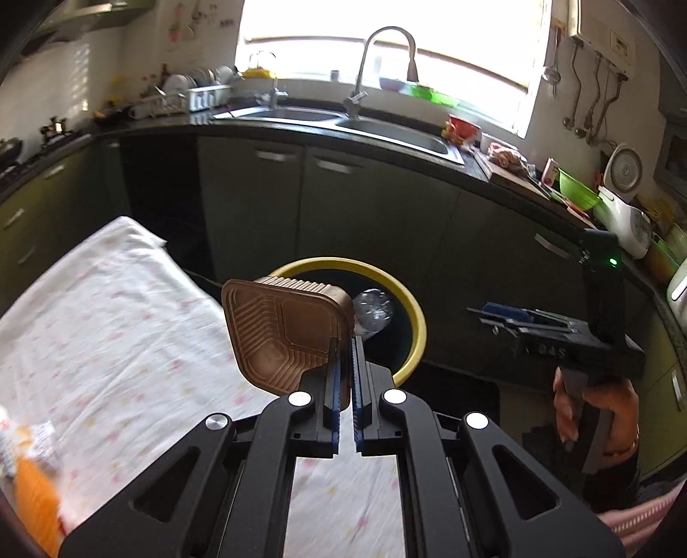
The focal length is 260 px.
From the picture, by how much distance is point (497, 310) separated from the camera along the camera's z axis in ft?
0.81

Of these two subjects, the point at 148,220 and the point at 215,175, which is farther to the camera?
the point at 148,220

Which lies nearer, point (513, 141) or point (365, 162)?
point (365, 162)

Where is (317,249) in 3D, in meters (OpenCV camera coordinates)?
(-0.070, -0.104, 0.811)

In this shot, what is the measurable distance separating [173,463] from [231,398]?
167mm

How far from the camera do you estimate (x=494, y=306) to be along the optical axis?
0.25 m

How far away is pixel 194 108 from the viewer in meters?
0.85

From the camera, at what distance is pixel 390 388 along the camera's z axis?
0.275 feet

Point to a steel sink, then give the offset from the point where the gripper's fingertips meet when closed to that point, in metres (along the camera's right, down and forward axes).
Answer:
(387, 129), offset (0.172, -0.605, 0.723)

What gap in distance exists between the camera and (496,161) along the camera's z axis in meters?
0.60

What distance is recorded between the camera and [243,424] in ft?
0.23

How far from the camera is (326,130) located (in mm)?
614

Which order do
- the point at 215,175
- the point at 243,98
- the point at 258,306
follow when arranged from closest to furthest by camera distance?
1. the point at 258,306
2. the point at 215,175
3. the point at 243,98

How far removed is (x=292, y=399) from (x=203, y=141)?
880 millimetres

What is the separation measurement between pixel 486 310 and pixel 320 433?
0.25 metres

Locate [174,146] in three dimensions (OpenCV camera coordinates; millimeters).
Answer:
(-594, -488, 710)

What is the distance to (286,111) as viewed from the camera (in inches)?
35.62

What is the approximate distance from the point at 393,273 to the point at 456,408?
629 millimetres

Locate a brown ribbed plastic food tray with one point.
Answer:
(279,326)

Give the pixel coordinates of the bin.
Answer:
(419,339)
